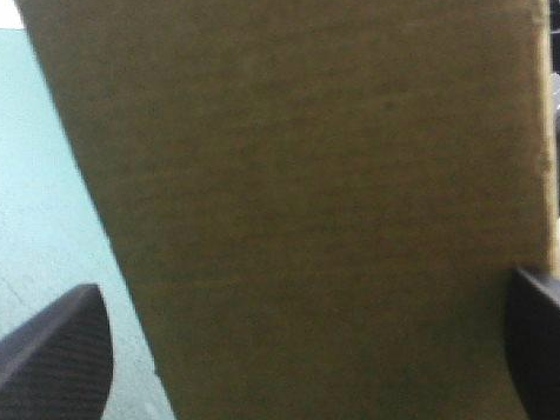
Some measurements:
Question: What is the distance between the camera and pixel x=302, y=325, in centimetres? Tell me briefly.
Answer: Pixel x=302, y=325 sits 13.3 cm from the camera.

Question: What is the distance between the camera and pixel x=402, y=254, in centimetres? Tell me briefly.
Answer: Pixel x=402, y=254 sits 12.2 cm from the camera.

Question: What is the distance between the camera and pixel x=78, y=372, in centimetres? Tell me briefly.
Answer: Pixel x=78, y=372 sits 10.7 cm from the camera.

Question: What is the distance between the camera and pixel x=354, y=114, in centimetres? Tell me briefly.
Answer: Pixel x=354, y=114 sits 11.2 cm from the camera.

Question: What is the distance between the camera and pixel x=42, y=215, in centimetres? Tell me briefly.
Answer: Pixel x=42, y=215 sits 50.4 cm from the camera.

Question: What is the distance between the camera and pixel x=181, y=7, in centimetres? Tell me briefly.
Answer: Pixel x=181, y=7 sits 10.7 cm from the camera.

